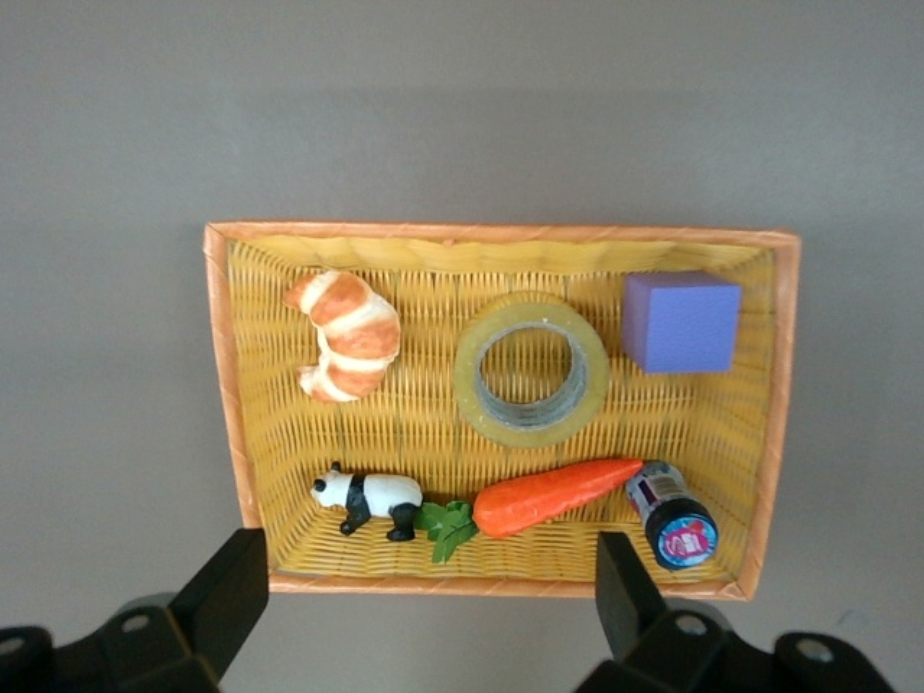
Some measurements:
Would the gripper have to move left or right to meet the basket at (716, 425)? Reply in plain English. It's right for the basket.
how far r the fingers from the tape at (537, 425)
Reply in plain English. Looks like 25.7 cm.
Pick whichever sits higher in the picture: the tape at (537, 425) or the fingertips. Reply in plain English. The tape at (537, 425) is higher in the picture.
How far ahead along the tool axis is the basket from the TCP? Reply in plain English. Roughly 27.9 cm.
